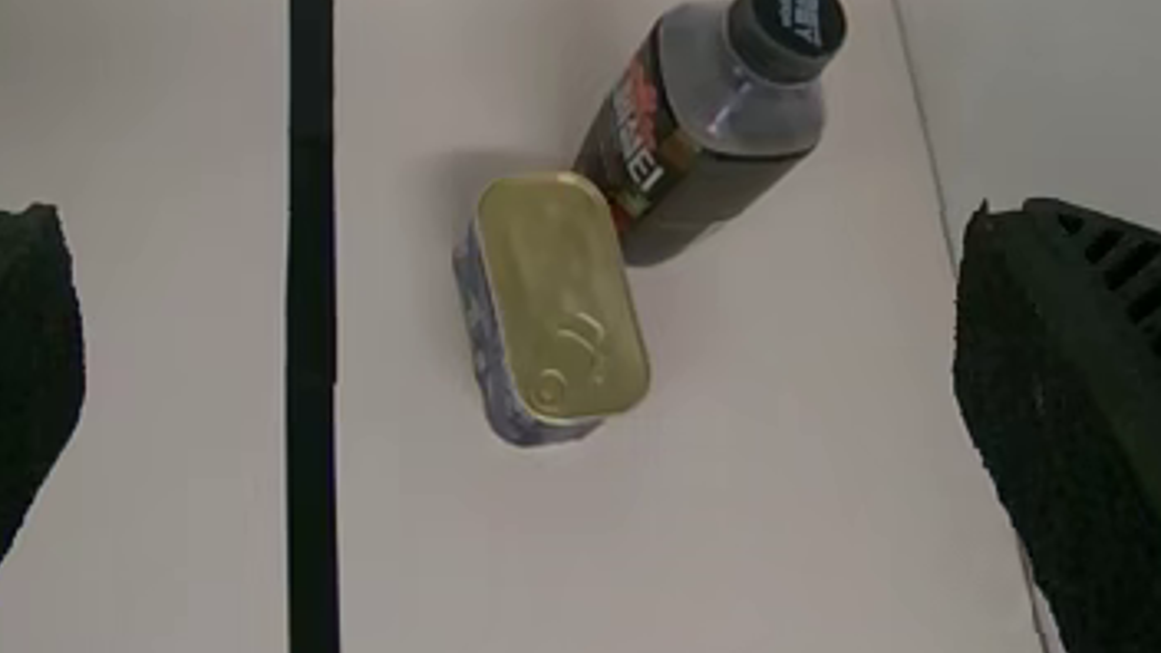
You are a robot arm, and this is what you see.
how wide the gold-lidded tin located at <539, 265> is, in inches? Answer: It measures about 2.5 inches.
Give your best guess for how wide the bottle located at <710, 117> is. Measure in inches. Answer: Looks like 3.0 inches.
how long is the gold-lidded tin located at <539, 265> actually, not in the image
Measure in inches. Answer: It measures roughly 4.1 inches.
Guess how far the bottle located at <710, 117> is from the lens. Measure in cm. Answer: 46.7 centimetres from the camera.
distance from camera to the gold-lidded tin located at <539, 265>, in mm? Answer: 503 millimetres.
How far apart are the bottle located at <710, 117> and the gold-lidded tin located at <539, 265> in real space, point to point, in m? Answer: About 0.093 metres, straight-line.
